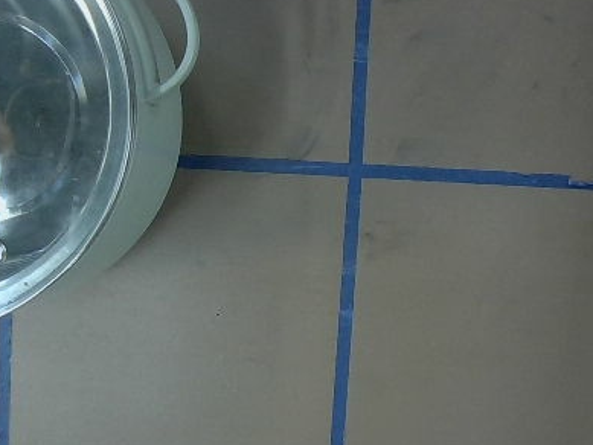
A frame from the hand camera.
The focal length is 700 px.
From the camera, how far is pixel <11, 439>?
Answer: Roughly 20.7 inches.
What is the depth value of pixel <64, 188>?
Answer: Around 17.8 inches.
Pixel <592, 304> — depth?
Answer: The camera is 19.7 inches from pixel <592, 304>.
